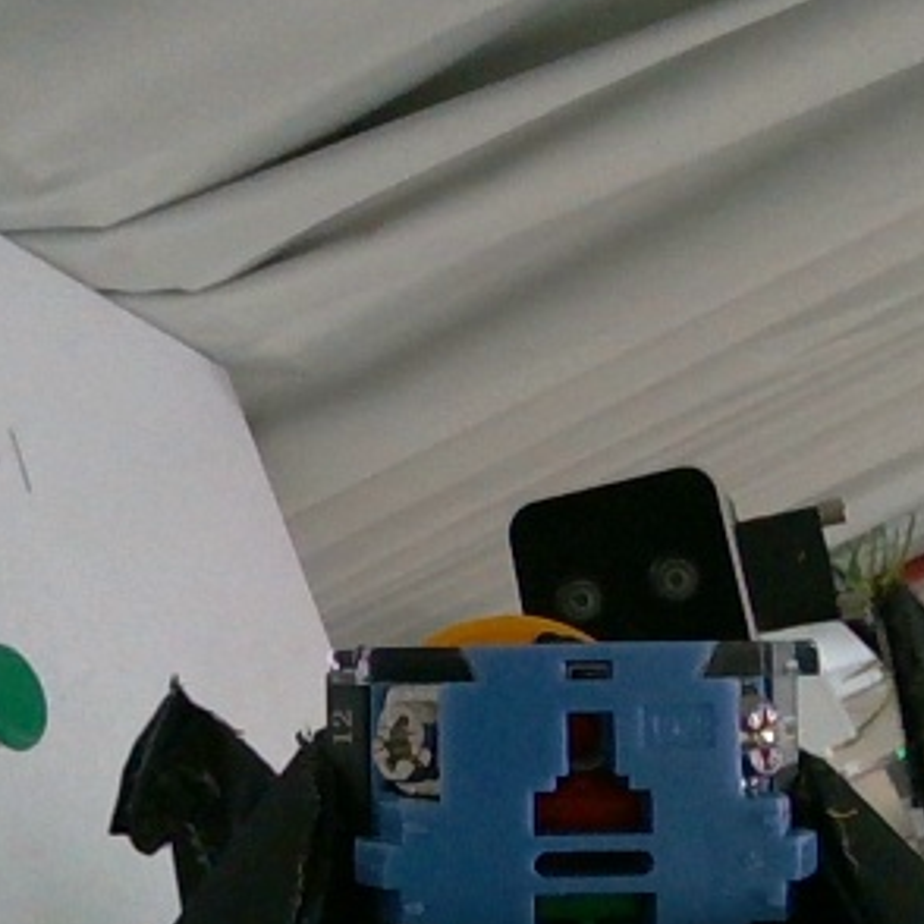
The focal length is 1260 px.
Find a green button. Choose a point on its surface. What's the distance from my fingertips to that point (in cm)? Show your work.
Where the fingertips would meet: at (545, 751), depth ≈ 10.2 cm
Green button: at (4, 693), depth ≈ 41.6 cm
Ahead = object depth − fingertip depth = 41.6 − 10.2 = 31.4 cm
Right of the fingertips ≈ -15.2 cm
Down from the fingertips ≈ 4.7 cm
Total distance = √(ahead² + right² + down²) = √(31.4² + (-15.2)² + 4.7²) = 35.2 cm
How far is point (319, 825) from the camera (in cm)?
8.5
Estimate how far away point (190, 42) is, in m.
0.612
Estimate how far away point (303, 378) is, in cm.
97.8
